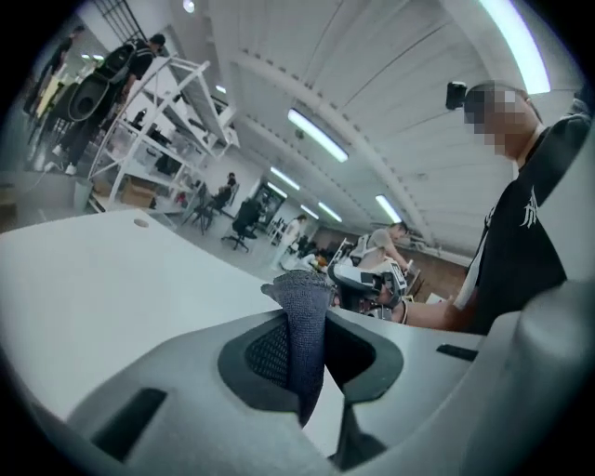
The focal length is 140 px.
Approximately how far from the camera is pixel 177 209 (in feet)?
7.747

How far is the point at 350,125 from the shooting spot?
74.82 inches

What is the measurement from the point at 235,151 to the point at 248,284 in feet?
19.055

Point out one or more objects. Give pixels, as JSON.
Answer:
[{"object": "cloth", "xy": [303, 325]}]

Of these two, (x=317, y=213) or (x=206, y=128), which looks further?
(x=317, y=213)

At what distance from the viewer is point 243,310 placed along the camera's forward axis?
37.3 cm

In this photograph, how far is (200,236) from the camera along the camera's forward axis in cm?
257.9

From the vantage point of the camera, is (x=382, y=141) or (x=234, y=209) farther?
(x=234, y=209)

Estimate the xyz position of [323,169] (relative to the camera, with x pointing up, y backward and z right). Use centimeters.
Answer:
(201.3, -388.2, 65.9)

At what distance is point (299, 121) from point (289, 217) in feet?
12.363

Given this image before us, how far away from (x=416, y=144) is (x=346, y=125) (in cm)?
114.3

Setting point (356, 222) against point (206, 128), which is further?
point (356, 222)

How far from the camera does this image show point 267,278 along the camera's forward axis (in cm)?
298.2

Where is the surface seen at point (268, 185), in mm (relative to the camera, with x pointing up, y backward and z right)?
(1966, -5015, -1255)

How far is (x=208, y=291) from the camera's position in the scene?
341mm

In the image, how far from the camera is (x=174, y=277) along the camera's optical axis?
28.8cm

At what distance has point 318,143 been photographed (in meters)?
2.888

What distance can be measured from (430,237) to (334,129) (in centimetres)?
363.6
